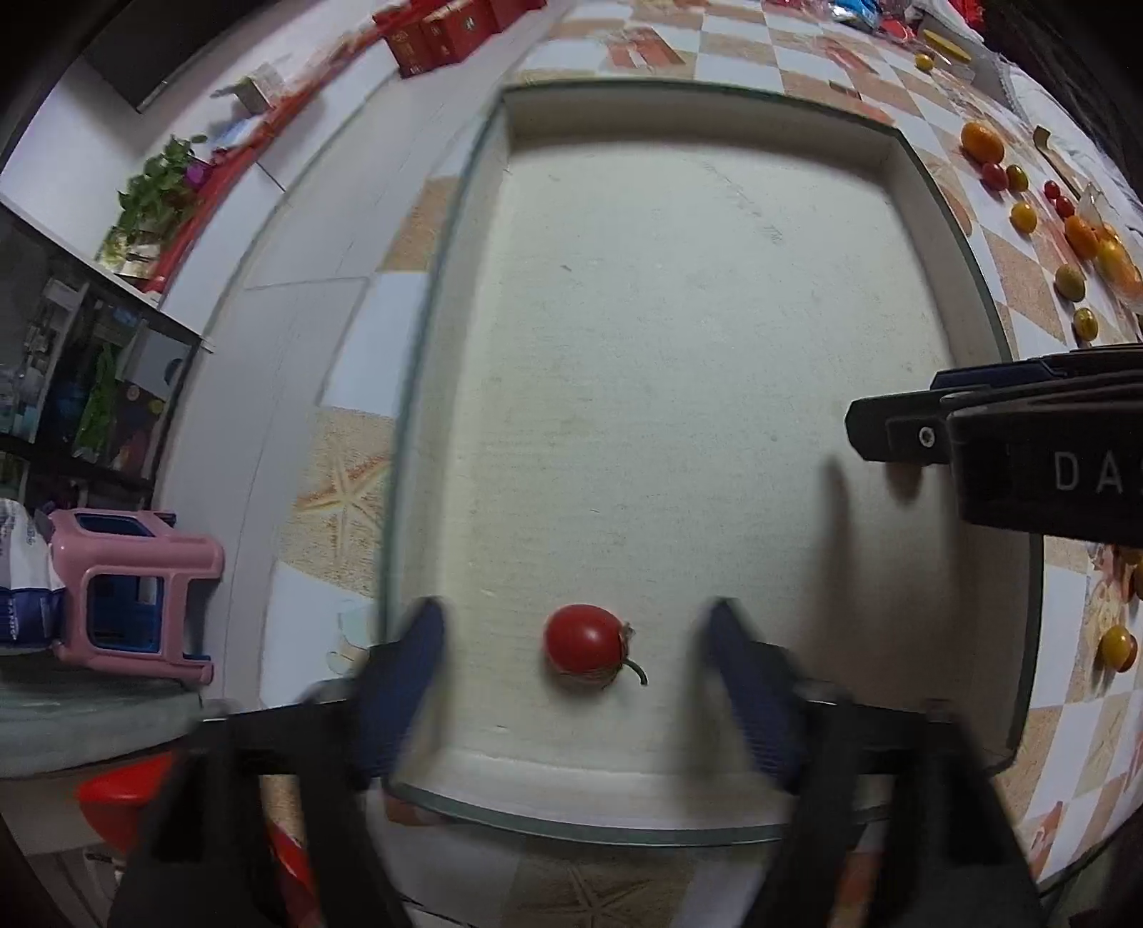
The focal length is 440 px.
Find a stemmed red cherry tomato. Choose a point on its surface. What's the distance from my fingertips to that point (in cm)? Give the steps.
Where the fingertips would meet: at (574, 602), depth: about 13.1 cm
Stemmed red cherry tomato: at (584, 639), depth: about 11.2 cm
Ahead = object depth - fingertip depth = 11.2 - 13.1 = -1.9 cm
Right of the fingertips: about 0.3 cm
Down from the fingertips: about 0.6 cm
Straight-line distance = sqrt(ahead^2 + right^2 + down^2) = sqrt((-1.9)^2 + 0.3^2 + 0.6^2) = 2.0 cm
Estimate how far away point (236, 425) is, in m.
0.88
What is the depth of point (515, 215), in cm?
16.5
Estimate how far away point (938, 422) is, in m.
0.08
